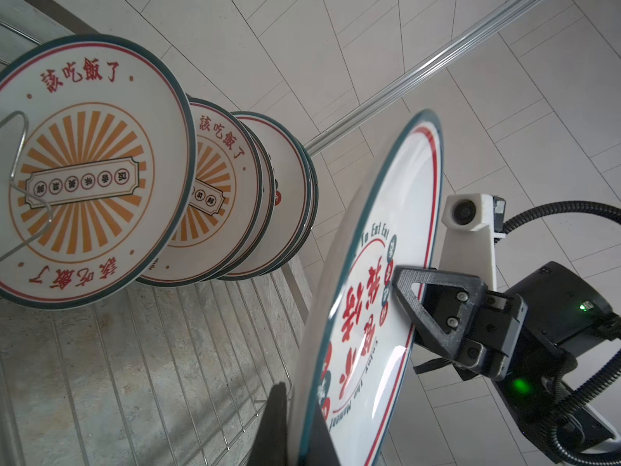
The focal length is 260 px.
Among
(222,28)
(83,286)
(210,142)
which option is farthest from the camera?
(222,28)

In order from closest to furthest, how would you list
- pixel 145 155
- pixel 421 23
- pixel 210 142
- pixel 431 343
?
1. pixel 145 155
2. pixel 431 343
3. pixel 210 142
4. pixel 421 23

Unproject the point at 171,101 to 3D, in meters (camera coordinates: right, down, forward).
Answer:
(-0.095, -0.083, 0.174)

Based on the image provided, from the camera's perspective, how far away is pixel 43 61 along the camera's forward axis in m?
0.181

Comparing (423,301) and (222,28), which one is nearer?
(423,301)

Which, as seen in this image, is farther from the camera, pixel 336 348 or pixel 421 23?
pixel 421 23

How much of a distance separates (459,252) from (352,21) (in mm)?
530

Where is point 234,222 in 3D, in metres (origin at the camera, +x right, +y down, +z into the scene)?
(-0.075, -0.009, 0.248)

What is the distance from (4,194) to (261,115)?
0.252m

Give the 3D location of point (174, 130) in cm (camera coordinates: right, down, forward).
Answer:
(-9.2, -6.4, 17.1)

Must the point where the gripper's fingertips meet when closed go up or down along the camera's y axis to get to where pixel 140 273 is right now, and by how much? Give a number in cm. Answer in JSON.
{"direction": "up", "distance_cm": 3.3}

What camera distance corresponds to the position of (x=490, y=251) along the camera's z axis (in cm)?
24.2

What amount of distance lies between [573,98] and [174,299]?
90.0 cm

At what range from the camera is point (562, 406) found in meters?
0.250

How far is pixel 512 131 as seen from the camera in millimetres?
686

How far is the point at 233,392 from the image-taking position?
1.065 feet

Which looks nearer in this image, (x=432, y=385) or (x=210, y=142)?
(x=210, y=142)

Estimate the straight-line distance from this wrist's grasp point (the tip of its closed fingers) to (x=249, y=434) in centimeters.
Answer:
30.5

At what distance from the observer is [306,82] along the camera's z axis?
2.146 feet

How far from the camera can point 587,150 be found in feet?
2.079

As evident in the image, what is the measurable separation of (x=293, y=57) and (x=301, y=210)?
424 millimetres

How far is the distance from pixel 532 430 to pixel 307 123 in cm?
73.7

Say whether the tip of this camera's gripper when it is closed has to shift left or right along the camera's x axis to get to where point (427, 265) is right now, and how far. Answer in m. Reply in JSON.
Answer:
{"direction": "right", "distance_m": 0.107}

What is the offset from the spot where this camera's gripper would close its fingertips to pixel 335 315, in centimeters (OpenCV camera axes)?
(1.6, -3.6, -2.3)

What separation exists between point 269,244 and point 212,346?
151 mm

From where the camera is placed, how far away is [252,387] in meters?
0.360

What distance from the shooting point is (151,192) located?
0.553ft
